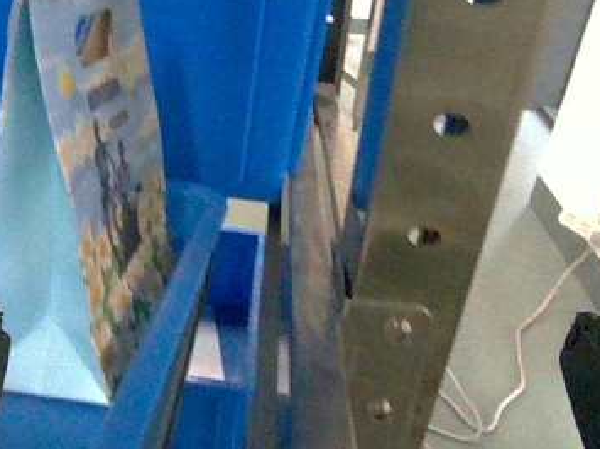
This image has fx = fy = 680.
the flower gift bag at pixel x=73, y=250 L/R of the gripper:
Left
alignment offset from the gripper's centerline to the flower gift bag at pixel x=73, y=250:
Left 2.6 inches, down 3.1 inches
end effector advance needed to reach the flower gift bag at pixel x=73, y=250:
4.8 inches
